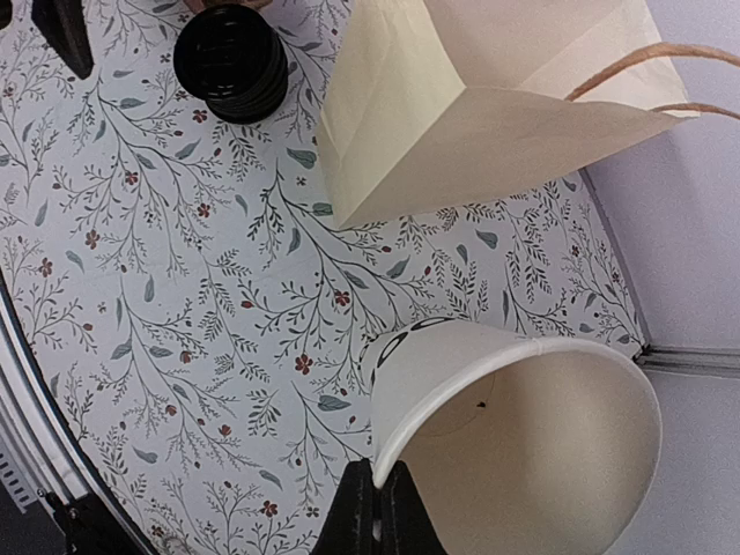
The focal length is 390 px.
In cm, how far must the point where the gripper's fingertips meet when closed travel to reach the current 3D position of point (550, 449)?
7.8

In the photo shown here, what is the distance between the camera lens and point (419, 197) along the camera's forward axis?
1.043 feet

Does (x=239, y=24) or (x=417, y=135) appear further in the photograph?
(x=239, y=24)

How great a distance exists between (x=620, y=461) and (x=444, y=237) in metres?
0.342

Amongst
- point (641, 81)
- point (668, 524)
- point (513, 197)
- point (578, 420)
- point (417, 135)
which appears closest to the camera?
point (578, 420)

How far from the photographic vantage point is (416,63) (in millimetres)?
159

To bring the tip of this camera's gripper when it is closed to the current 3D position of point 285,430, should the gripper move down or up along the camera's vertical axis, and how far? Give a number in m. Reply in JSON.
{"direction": "down", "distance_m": 0.102}

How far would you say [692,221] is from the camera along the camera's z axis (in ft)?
1.278

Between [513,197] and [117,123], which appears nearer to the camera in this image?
[117,123]

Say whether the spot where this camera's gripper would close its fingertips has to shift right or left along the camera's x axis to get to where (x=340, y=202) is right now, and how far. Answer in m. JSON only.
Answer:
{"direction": "left", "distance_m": 0.030}

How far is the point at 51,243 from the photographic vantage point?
0.311 metres

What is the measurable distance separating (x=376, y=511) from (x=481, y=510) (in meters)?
0.080

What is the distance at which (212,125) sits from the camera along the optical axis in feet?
1.205

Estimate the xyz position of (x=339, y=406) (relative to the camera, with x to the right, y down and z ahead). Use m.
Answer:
(-0.033, 0.132, 0.380)

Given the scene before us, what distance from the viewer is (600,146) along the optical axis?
0.245 m

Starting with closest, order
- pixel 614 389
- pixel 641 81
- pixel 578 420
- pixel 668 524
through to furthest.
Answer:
pixel 614 389 < pixel 578 420 < pixel 641 81 < pixel 668 524

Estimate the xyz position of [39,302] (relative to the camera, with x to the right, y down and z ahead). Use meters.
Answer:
(-0.339, 0.028, 0.303)

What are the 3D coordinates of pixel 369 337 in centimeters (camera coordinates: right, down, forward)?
(-0.2, 6.3, 39.5)

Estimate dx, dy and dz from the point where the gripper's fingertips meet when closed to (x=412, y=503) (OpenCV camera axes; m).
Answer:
(0.007, -0.006, -0.022)

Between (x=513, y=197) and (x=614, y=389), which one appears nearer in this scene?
(x=614, y=389)

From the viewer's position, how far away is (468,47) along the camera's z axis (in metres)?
0.278

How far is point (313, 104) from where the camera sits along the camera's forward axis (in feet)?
1.307

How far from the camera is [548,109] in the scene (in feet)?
0.527

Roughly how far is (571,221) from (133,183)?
529 millimetres

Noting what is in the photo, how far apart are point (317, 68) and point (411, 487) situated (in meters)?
0.435

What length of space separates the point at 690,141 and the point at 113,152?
649 millimetres

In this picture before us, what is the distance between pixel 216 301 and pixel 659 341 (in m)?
0.644
